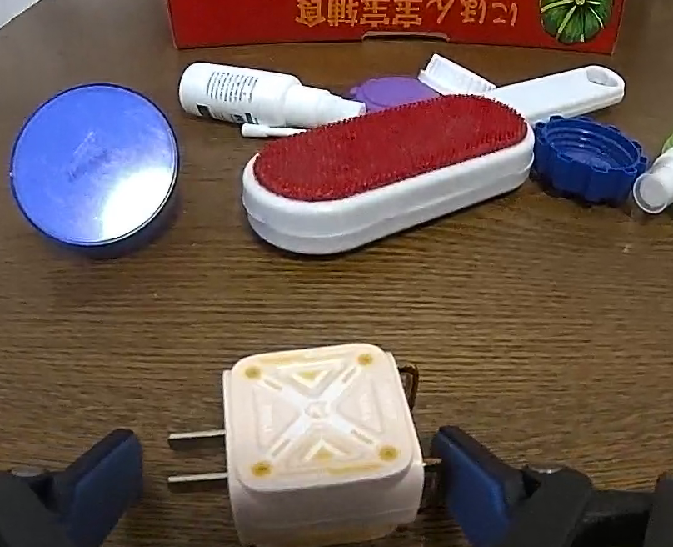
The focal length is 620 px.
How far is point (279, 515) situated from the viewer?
5.06 inches

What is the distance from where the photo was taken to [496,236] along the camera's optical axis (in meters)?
0.241

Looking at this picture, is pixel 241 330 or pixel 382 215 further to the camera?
pixel 382 215

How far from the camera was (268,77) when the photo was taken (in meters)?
0.292

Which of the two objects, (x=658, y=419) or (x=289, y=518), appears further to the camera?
(x=658, y=419)

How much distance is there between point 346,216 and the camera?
21.4 cm

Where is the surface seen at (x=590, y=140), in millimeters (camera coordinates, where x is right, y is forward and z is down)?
(120, 270, -62)

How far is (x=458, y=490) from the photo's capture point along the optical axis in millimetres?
128

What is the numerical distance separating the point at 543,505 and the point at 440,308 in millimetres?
124

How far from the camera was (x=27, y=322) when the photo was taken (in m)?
0.203

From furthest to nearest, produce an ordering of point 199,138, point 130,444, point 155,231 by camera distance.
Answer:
point 199,138, point 155,231, point 130,444

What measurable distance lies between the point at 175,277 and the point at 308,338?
0.058 metres

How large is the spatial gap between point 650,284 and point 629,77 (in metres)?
0.231

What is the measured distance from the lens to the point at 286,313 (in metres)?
0.208

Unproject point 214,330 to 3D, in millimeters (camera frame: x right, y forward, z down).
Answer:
(-40, 201, 19)

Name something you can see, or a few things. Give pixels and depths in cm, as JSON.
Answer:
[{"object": "red lint brush", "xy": [391, 171], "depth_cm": 22.4}, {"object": "blue round tin", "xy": [93, 171], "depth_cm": 21.7}, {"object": "blue cap", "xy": [590, 151], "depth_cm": 26.5}, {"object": "white bottle", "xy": [249, 92], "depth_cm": 28.9}, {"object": "cream plug adapter", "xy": [319, 446], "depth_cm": 13.1}]

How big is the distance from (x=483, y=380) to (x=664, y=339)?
2.87 inches

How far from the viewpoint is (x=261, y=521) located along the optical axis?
0.425 feet
